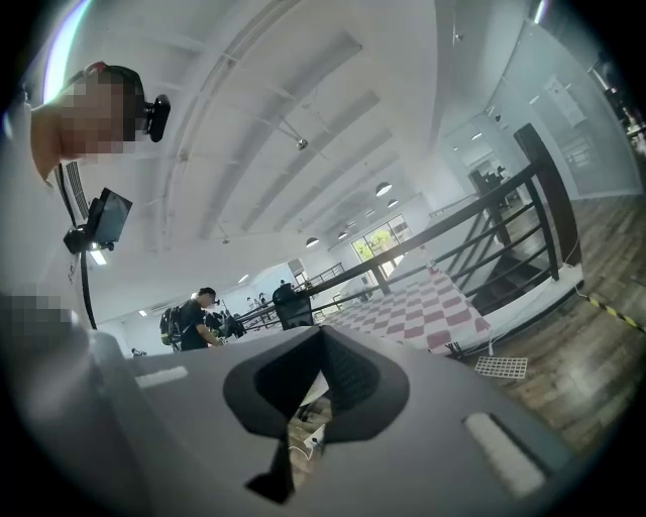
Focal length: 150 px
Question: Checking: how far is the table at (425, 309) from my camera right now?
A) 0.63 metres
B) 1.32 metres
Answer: A) 0.63 metres

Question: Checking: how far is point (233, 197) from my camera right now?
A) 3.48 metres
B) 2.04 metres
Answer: A) 3.48 metres

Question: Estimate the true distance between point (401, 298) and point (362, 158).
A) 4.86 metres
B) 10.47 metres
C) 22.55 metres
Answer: A) 4.86 metres

